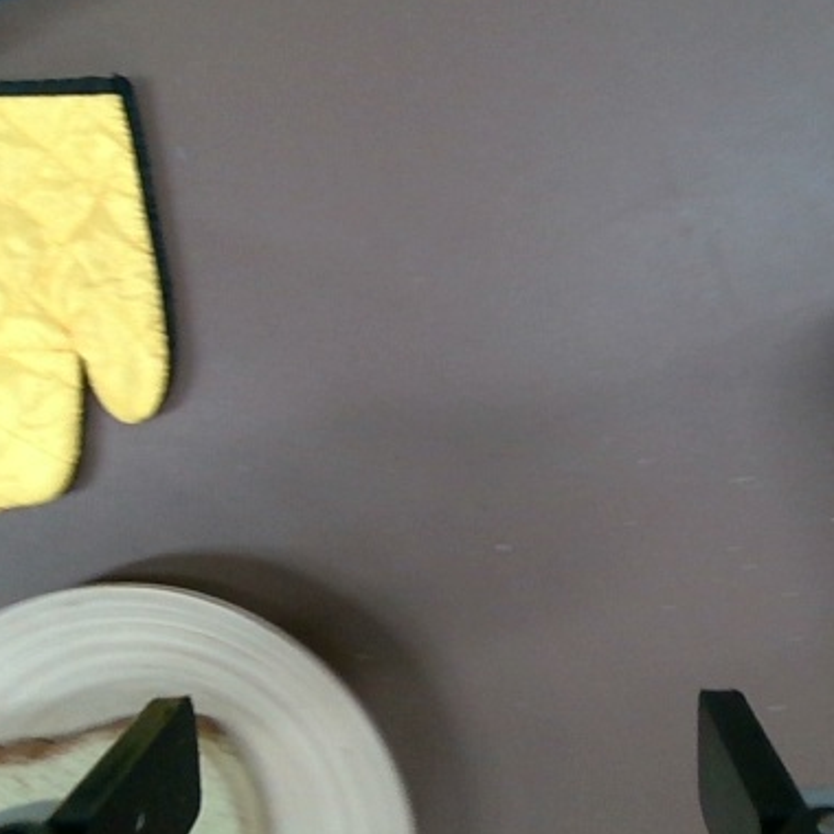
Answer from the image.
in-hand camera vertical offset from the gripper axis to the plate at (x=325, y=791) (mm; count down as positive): 180
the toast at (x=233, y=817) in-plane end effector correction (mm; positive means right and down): (-130, 193)
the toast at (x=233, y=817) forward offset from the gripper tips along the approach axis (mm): 262
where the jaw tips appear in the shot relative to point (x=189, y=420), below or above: below
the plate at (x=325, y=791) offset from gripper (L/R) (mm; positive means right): -82
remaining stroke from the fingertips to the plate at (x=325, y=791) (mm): 266
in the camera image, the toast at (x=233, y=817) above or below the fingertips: below
